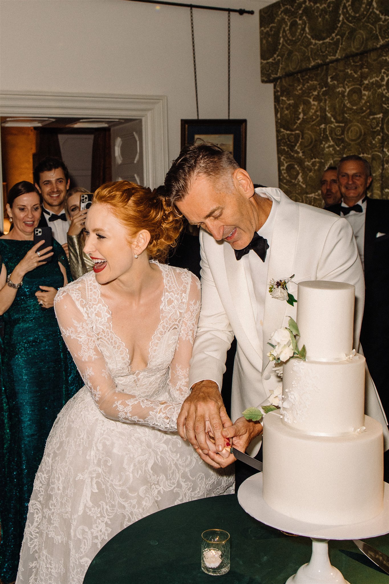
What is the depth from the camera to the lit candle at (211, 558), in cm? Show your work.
Edge pixels: (212, 548), (212, 568)
True span parallel to the image plane ≈ 5.0 cm
Span in pixels = 568 - 548 = 20 px
Focal length ≈ 560 px
Distance from the camera = focal length · true span / span in pixels = 560 · 5.0 / 20 = 140.0 cm
